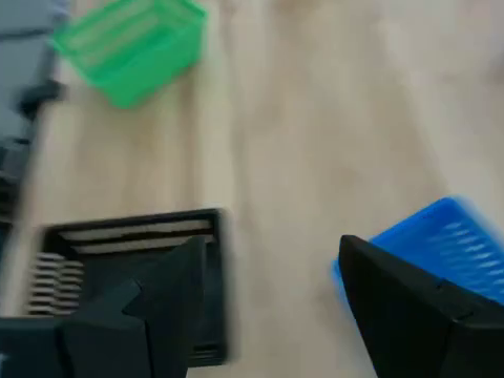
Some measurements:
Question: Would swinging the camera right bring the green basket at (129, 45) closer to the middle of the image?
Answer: no

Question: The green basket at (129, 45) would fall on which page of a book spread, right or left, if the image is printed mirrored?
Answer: right

